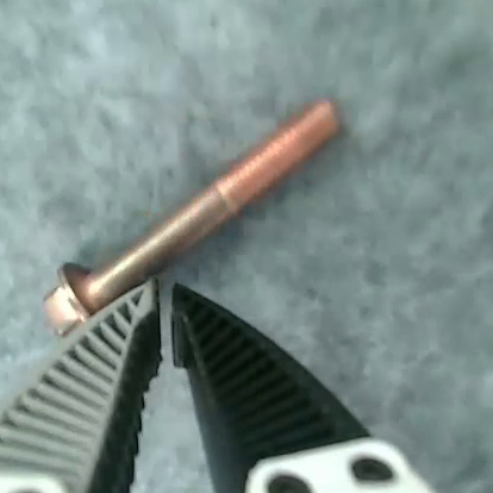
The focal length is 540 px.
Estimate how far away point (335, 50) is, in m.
0.120
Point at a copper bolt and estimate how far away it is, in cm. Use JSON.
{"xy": [83, 292], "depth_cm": 12.5}
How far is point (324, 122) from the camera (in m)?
0.118
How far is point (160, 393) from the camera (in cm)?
13.8
